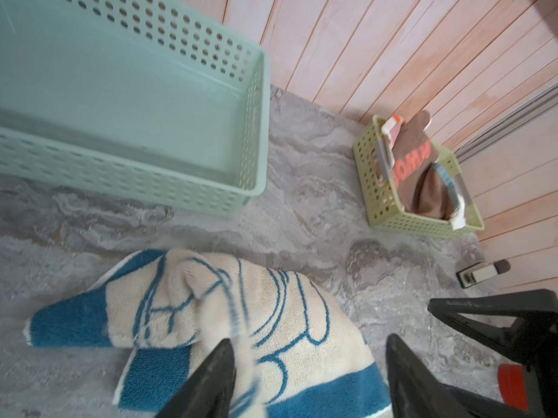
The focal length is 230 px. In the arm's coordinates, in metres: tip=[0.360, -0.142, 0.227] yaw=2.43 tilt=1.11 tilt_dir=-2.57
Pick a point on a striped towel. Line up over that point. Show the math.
Striped towel: pixel (173, 301)
Where the gripper would land: (209, 365)
Gap right in the picture ≈ -0.050 m
Gap up in the picture ≈ 0.044 m
Picture right, in the arm's axes = (cos(yaw), sin(yaw)) = (cos(2.43), sin(2.43)) = (-0.757, 0.653)
Picture up, in the arm's axes = (-sin(yaw), cos(yaw)) = (-0.653, -0.757)
Move = gap right * picture right + gap up * picture up = -0.050 * (-0.757, 0.653) + 0.044 * (-0.653, -0.757) = (0.009, -0.066) m
New position = tip + move = (0.360, -0.142) + (0.009, -0.066) = (0.369, -0.208) m
Distance to move = sqrt(0.009^2 + (-0.066)^2) = 0.067 m
Lined up to begin with (within 0.02 m)? 0.067 >= 0.02, so no
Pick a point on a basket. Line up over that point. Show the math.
Basket: pixel (126, 92)
Where the gripper would land: (209, 365)
Gap right in the picture ≈ -0.171 m
Gap up in the picture ≈ 0.290 m
Picture right, in the arm's axes = (cos(yaw), sin(yaw)) = (cos(2.43), sin(2.43)) = (-0.757, 0.653)
Picture up, in the arm's axes = (-sin(yaw), cos(yaw)) = (-0.653, -0.757)
Move = gap right * picture right + gap up * picture up = -0.171 * (-0.757, 0.653) + 0.290 * (-0.653, -0.757) = (-0.060, -0.331) m
New position = tip + move = (0.360, -0.142) + (-0.060, -0.331) = (0.300, -0.473) m
Distance to move = sqrt((-0.060)^2 + (-0.331)^2) = 0.336 m
Lined up to begin with (within 0.02 m)? 0.336 >= 0.02, so no
